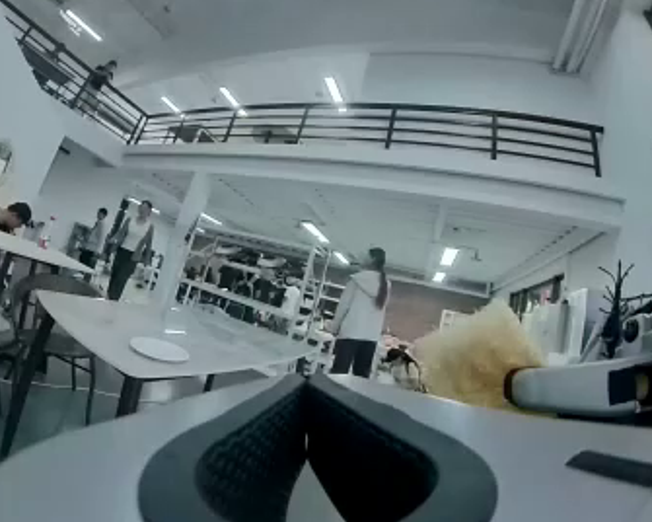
- camera depth of the table at (96, 316): 0.74 meters.
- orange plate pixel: Orange plate not visible.
- the surface at (514, 252) vs the plate closest: The plate.
